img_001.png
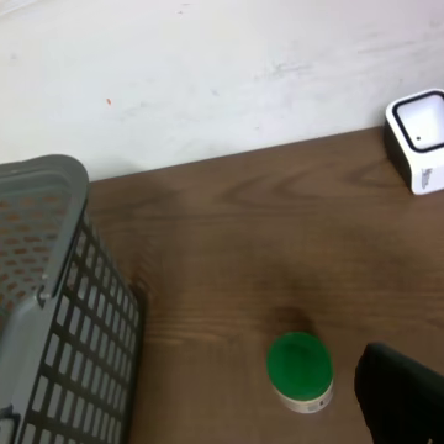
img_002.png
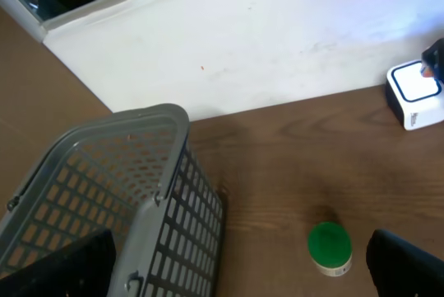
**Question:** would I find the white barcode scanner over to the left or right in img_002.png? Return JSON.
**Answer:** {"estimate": "right"}

